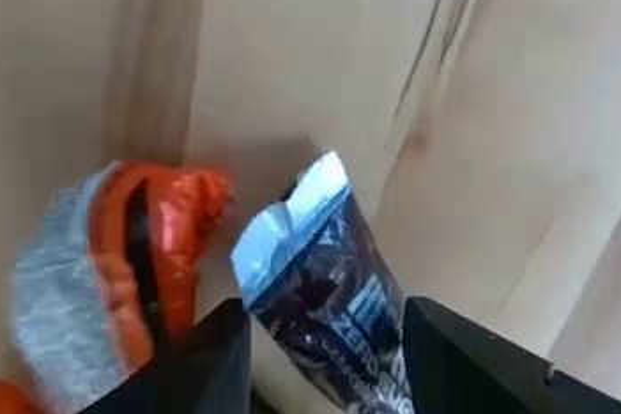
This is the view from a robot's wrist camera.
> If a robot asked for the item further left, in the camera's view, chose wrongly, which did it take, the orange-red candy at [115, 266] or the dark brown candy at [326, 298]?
The dark brown candy.
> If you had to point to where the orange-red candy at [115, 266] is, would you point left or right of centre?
Left.
